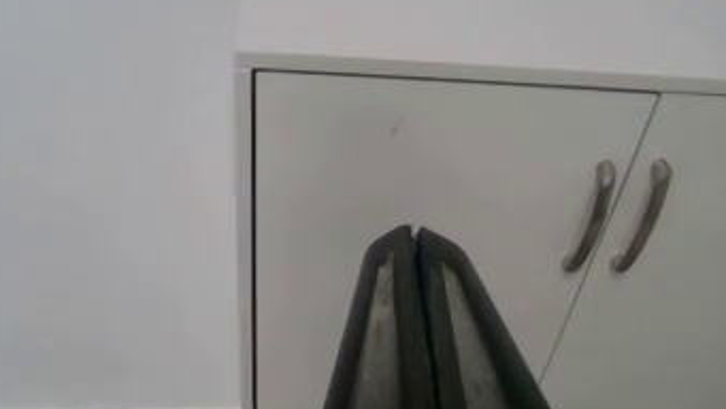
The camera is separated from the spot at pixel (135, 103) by 0.62 m.
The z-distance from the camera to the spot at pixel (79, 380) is 0.82 m.
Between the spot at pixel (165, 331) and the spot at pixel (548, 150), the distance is 0.54 m.
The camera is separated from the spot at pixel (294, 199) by 0.38 m.
